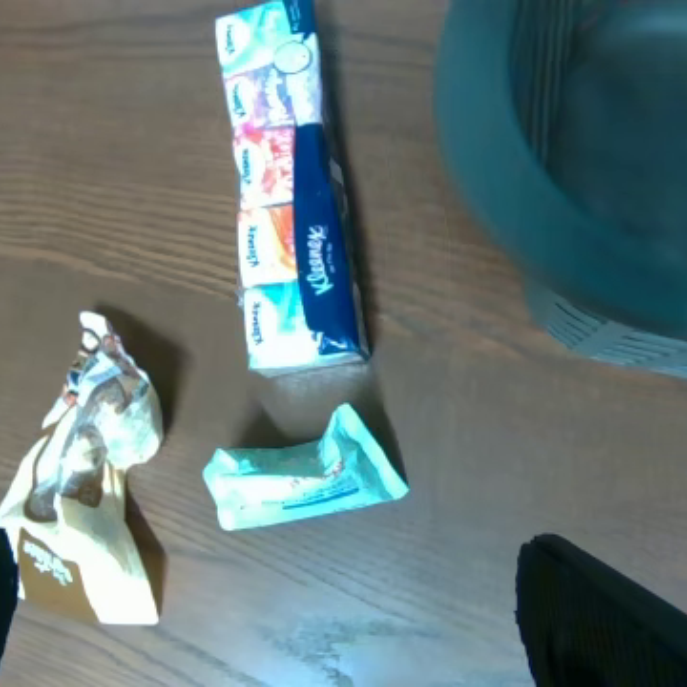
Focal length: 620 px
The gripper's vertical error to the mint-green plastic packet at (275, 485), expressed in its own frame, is 17.5 cm down.
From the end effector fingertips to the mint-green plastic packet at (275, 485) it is 29.4 cm.
